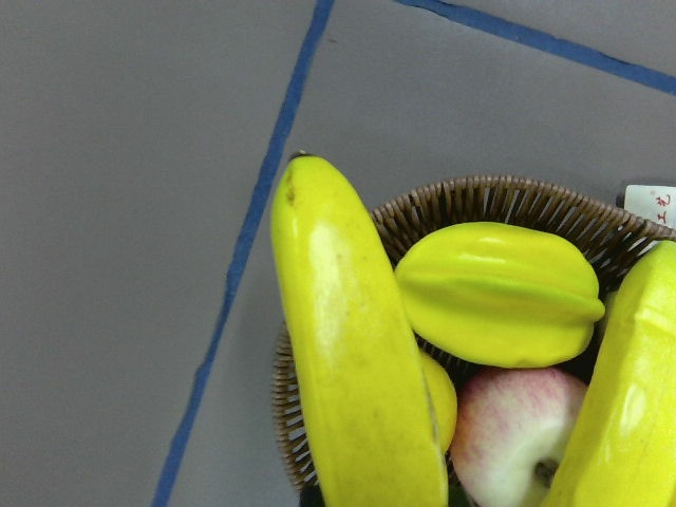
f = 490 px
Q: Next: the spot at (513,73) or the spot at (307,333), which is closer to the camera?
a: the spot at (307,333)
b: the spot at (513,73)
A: a
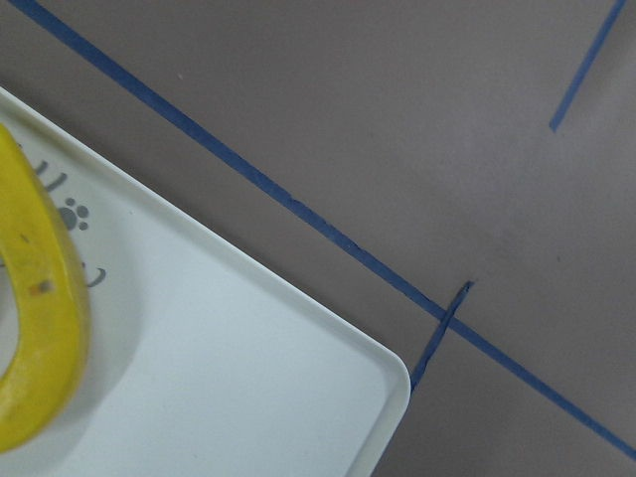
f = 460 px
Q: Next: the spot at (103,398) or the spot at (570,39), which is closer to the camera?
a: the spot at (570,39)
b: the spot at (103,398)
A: b
